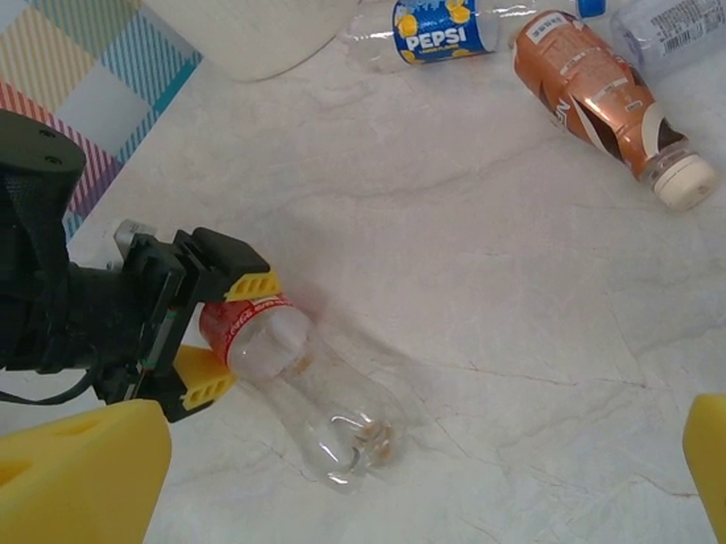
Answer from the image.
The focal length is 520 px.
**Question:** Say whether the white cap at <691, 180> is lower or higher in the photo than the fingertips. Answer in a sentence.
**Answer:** In the photo, the white cap at <691, 180> appears higher than the fingertips.

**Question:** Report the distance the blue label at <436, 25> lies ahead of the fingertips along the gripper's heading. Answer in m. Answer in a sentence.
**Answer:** The forward offset of the blue label at <436, 25> from the gripper's fingertips along the gripper's axis is 0.395 meters.

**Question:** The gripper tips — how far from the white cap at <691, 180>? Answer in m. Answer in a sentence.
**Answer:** The white cap at <691, 180> sits 0.264 meters from the gripper's fingertips.

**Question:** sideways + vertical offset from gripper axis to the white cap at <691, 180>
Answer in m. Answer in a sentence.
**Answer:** The alignment correction needed for the white cap at <691, 180> in the gripper's own frame is 0.155 meters right and 0.033 meters down.

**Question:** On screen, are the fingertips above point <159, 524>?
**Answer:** Yes.

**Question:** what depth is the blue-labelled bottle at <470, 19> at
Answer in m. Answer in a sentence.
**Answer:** The blue-labelled bottle at <470, 19> appears at a camera distance of 0.418 meters.

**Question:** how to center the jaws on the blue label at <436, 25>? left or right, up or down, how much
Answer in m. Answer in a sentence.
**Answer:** Pointing the fingers straight at the blue label at <436, 25> calls for a shift of 0.013 meters right and 0.034 meters up.

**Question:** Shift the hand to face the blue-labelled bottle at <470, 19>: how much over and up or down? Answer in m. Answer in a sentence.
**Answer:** Lining up the fingers on the blue-labelled bottle at <470, 19> means moving them 0.041 meters right and 0.040 meters up.

